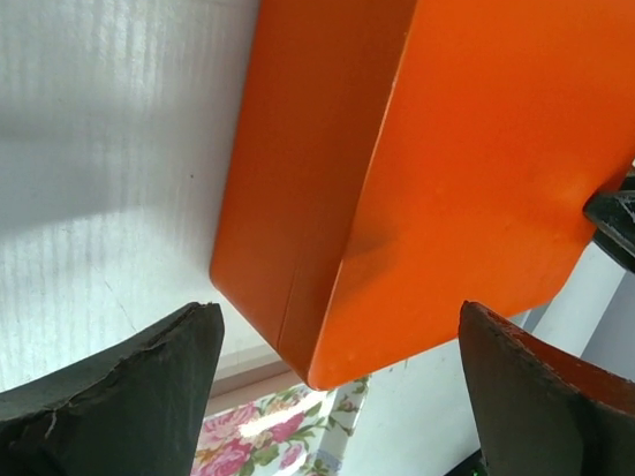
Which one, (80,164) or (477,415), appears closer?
(477,415)

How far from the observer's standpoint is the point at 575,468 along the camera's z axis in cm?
7.1

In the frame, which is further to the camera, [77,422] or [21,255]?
[21,255]

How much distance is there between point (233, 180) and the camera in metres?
0.185

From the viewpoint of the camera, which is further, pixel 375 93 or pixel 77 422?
pixel 375 93

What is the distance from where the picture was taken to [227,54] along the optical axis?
167 mm

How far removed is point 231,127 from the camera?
180 millimetres

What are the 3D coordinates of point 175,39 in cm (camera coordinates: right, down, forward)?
(-4.3, -6.0, 15.4)

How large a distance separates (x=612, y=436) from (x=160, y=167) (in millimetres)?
149

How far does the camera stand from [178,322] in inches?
4.87

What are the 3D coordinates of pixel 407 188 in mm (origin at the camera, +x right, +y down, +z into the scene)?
(27, -15, 149)

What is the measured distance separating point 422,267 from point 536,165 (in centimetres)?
6.5

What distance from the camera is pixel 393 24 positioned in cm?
12.2

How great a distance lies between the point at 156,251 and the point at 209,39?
76 millimetres

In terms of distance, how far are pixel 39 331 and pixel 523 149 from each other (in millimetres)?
182

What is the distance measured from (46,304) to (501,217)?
0.551 ft

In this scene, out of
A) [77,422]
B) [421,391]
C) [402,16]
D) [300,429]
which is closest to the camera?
[77,422]

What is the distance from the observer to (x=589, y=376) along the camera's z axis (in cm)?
8.6

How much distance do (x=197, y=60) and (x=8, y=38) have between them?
0.169ft

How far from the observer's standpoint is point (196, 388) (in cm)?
12.8

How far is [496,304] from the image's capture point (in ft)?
0.767

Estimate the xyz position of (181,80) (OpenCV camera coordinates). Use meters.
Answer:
(-0.043, -0.050, 0.161)

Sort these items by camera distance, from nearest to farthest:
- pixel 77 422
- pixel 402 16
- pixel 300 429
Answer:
pixel 77 422 → pixel 402 16 → pixel 300 429
